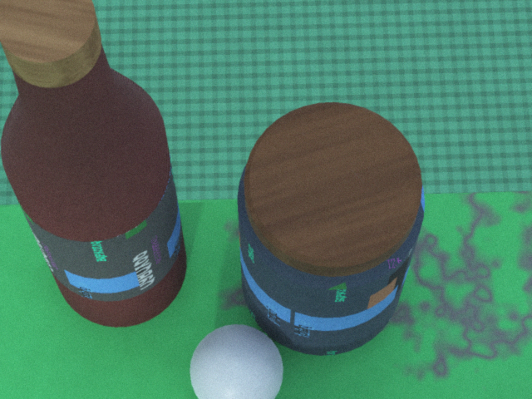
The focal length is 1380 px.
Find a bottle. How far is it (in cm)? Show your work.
Position in the image: (90, 166)
Opposite edges: (5, 173), (167, 146)
Apparent span = √((167 - 5)² + (173 - 146)²) = 164 px
Actual span ≈ 5.8 cm
Distance from the camera = focal length · actual span / apparent span = 1380 · 5.8 / 164 = 48.8 cm
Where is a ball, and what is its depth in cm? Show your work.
Position in the image: (236, 365)
Opposite edges: (191, 361), (281, 361)
Apparent span = 281 - 191 = 90 px
Actual span ≈ 3.8 cm
Distance from the camera = focal length · actual span / apparent span = 1380 · 3.8 / 90 = 58.3 cm
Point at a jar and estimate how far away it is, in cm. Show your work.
Position in the image: (327, 226)
Opposite edges: (239, 233), (421, 223)
Apparent span = √((421 - 239)² + (233 - 223)²) = 182 px
Actual span ≈ 6.9 cm
Distance from the camera = focal length · actual span / apparent span = 1380 · 6.9 / 182 = 52.3 cm
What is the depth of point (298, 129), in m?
0.52
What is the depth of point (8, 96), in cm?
153.1
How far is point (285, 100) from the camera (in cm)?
152.8
